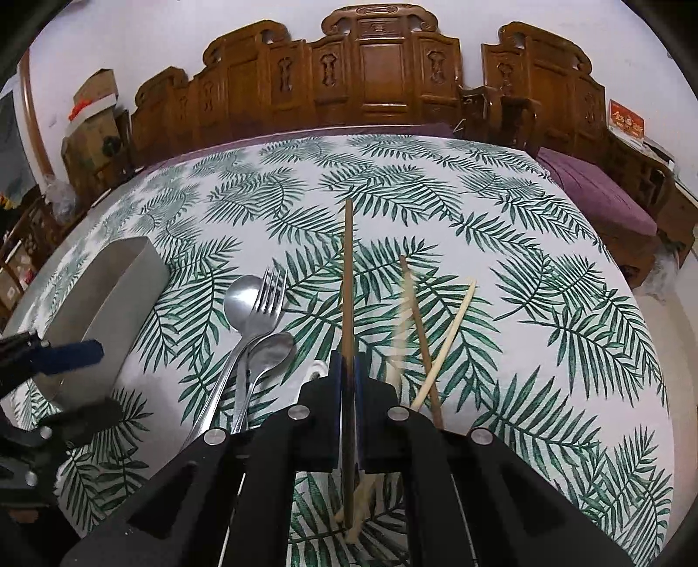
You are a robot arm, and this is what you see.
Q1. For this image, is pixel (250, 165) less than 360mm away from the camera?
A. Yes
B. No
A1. B.

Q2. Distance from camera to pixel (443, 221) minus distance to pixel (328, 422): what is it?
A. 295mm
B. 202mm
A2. B.

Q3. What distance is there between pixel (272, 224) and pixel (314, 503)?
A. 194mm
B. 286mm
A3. B.

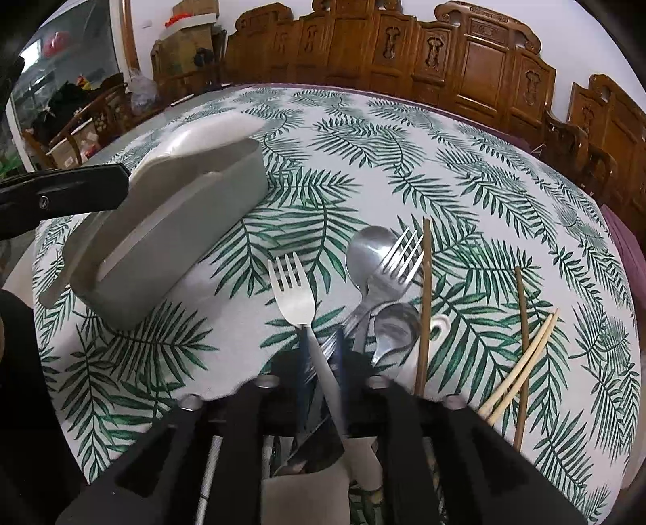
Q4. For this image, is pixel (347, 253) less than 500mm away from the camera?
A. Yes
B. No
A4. A.

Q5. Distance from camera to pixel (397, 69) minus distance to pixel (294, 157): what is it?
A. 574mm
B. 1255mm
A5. A.

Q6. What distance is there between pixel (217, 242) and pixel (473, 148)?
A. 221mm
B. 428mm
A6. B.

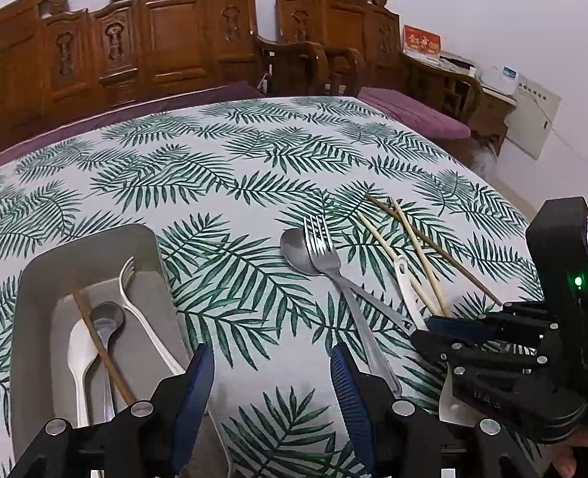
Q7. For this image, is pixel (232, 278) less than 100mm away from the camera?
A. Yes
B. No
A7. B.

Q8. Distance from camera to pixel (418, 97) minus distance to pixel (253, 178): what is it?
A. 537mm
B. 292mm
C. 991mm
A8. C.

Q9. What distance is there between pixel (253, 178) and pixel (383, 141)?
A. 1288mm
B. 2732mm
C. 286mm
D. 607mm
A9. C.

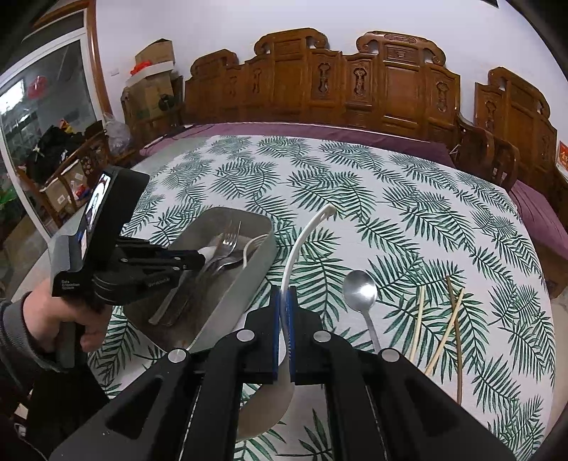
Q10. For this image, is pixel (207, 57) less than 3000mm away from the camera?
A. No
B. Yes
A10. B.

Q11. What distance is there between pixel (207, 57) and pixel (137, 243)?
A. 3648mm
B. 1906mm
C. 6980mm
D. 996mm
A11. B.

